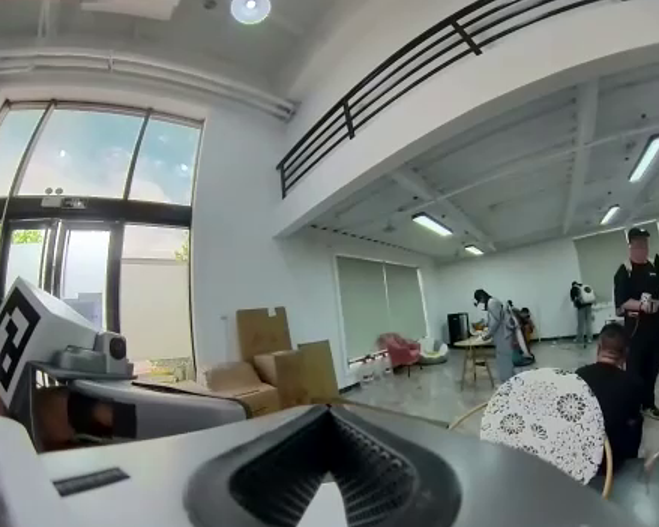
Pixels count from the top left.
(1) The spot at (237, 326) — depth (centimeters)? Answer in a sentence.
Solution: The camera is separated from the spot at (237, 326) by 245 centimetres.
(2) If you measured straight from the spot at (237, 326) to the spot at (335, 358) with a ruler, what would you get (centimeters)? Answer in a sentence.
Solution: The spot at (335, 358) lies at a distance from the spot at (237, 326) of about 175 centimetres.
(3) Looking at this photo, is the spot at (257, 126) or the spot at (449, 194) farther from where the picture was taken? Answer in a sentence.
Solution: As for the spot at (257, 126) and the spot at (449, 194), the farther away is the spot at (257, 126).
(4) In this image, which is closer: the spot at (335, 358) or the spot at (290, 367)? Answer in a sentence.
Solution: Depth-wise, of the spot at (335, 358) and the spot at (290, 367), the nearer is the spot at (290, 367).
